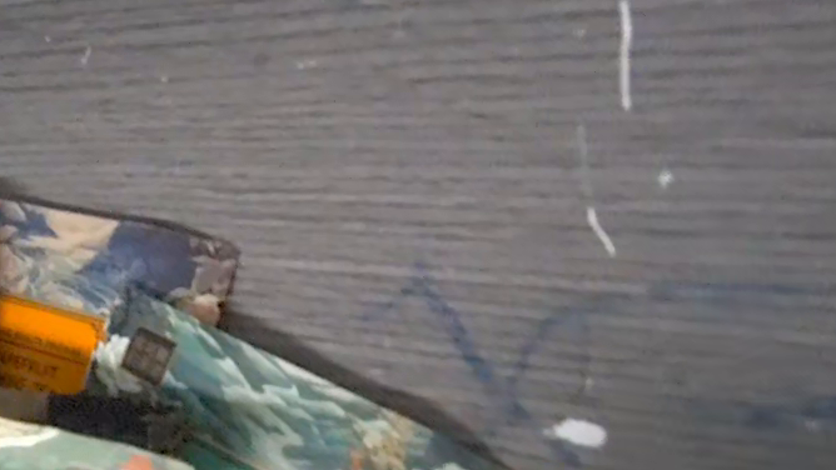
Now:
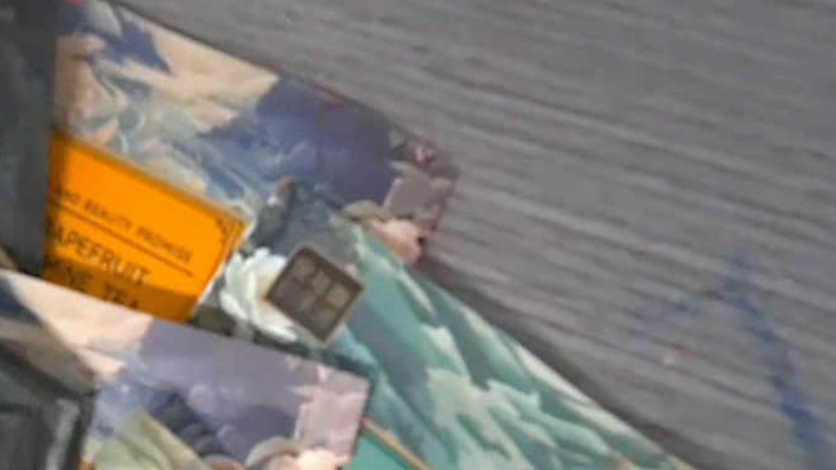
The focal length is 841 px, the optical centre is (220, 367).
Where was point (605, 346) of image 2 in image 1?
[347, 344]
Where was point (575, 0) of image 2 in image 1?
[291, 117]
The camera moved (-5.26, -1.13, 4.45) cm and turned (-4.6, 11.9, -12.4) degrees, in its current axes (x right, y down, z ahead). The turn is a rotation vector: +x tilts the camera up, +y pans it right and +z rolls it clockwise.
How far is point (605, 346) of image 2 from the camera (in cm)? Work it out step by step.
Same point in image 1: (347, 344)
Lens distortion: small
Without the rotation = (347, 344) rotated by (4.6, -11.9, 12.4) degrees = (182, 286)
Shift in x = 182 - 605 = -423 px
Pixels from centre = 182 - 220 = -38 px
Depth = (focal length * move right - pixels from centre * move ahead) / shift = (841 * (-5.26) - (-38) * 4.45) / (-423) = (-4423.66 - (-169.1)) / (-423) = -4254.56 / (-423) = 10.1 cm
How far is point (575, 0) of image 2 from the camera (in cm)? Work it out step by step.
Same point in image 1: (291, 117)
Lens distortion: small, but non-square pixels can throw off triangulation
Depth ~ 10.5 cm
